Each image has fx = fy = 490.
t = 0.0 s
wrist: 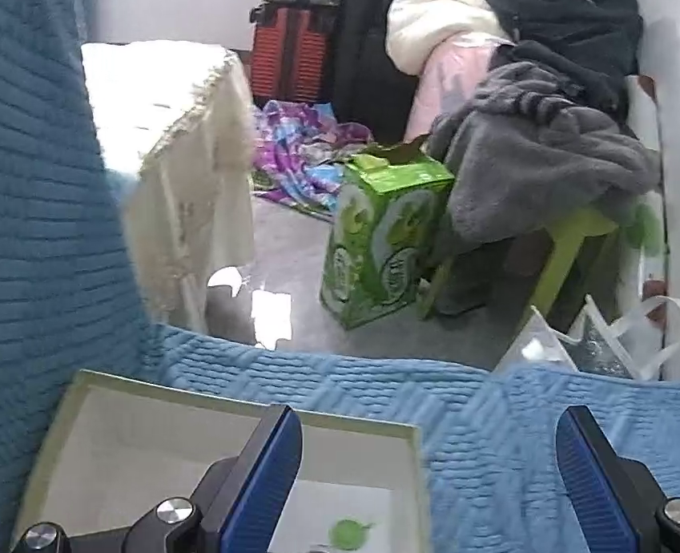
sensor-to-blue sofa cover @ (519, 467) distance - 15.7 inches.
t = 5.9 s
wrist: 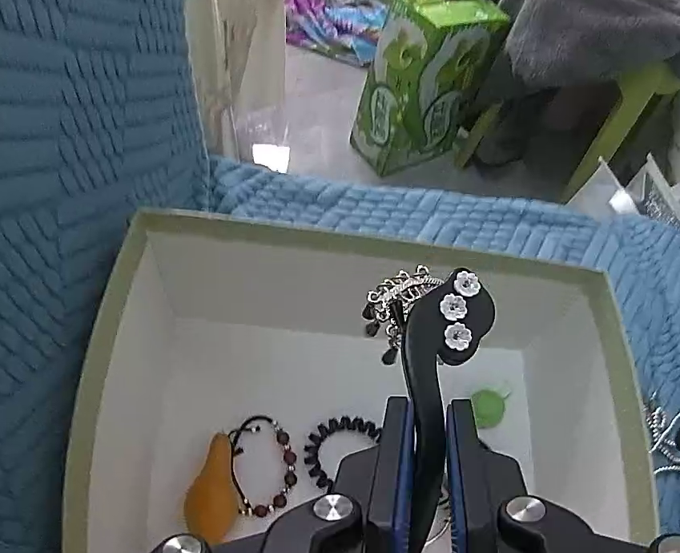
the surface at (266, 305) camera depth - 11.4 inches.
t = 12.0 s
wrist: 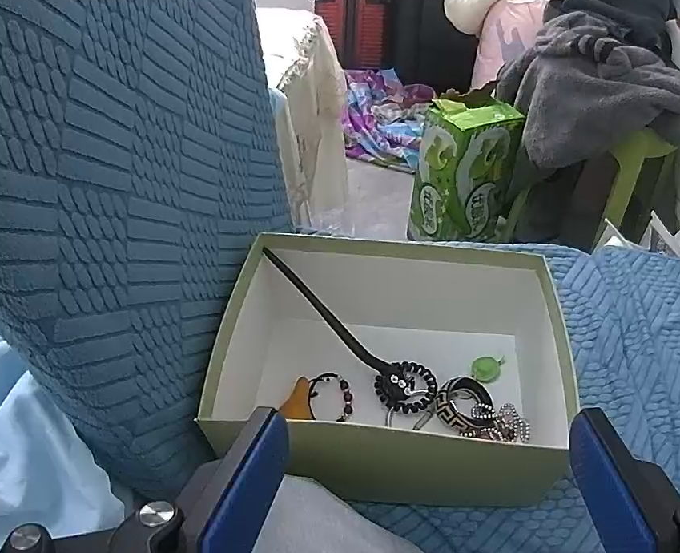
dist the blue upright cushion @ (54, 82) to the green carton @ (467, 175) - 35.5 inches.
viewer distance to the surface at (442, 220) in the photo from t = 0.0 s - 36.5 inches.
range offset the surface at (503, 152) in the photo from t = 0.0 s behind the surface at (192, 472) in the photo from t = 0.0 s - 15.3 inches.
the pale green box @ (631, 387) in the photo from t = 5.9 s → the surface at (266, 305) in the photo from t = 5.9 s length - 8.1 inches.
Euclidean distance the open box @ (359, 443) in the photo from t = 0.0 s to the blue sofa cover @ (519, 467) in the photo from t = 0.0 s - 6.7 inches.
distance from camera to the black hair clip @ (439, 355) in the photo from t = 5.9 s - 4.9 inches.
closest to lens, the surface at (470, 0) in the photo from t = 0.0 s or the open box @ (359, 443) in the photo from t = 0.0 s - The open box @ (359, 443) in the photo from t = 0.0 s.
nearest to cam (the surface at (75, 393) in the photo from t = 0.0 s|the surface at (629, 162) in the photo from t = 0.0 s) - The surface at (75, 393) in the photo from t = 0.0 s.
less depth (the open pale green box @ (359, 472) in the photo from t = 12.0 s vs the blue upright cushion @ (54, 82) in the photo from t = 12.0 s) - The blue upright cushion.
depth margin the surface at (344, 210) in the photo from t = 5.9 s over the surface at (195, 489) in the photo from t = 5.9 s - 5.5 inches.
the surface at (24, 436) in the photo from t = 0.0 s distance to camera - 10.3 inches.
